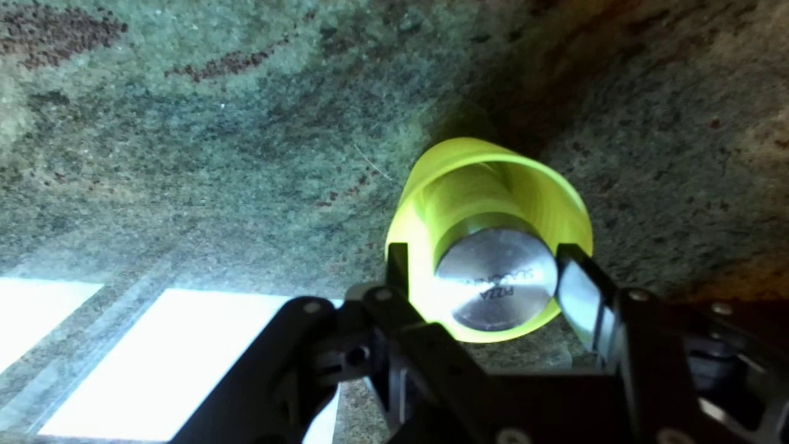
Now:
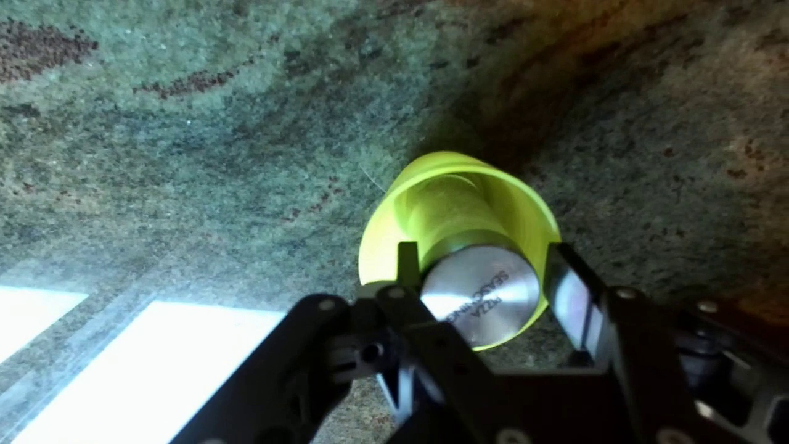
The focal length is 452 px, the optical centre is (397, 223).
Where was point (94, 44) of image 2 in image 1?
[123, 26]
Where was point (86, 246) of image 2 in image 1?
[120, 236]
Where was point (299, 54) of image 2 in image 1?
[335, 31]
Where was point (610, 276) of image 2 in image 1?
[651, 252]
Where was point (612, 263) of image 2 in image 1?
[654, 239]
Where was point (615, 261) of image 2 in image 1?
[657, 236]
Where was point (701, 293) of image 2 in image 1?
[742, 267]
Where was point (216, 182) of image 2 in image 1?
[252, 167]
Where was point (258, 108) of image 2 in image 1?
[294, 89]
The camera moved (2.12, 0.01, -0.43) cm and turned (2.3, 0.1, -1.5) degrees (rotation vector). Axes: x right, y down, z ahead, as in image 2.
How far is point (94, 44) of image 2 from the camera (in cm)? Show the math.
In image 1: (123, 26)
Lens distortion: small
Without the rotation = (123, 26) rotated by (-2.3, -0.1, 1.5) degrees = (131, 40)
Parallax in x = 131 - 94 = 37 px
Pixels from centre = 131 - 397 = -266 px
Depth = (focal length * move right - pixels from centre * move ahead) / parallax = (452 * 2.12 - (-266) * (-0.43)) / 37 = (958.24 - 114.38) / 37 = 843.86 / 37 = 22.8 cm
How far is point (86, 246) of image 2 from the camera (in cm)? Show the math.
In image 1: (120, 236)
Lens distortion: small
Without the rotation = (120, 236) rotated by (-2.3, -0.1, 1.5) degrees = (118, 247)
Parallax in x = 118 - 86 = 32 px
Pixels from centre = 118 - 397 = -279 px
Depth = (focal length * move right - pixels from centre * move ahead) / parallax = (452 * 2.12 - (-279) * (-0.43)) / 32 = (958.24 - 119.97) / 32 = 838.27 / 32 = 26.2 cm
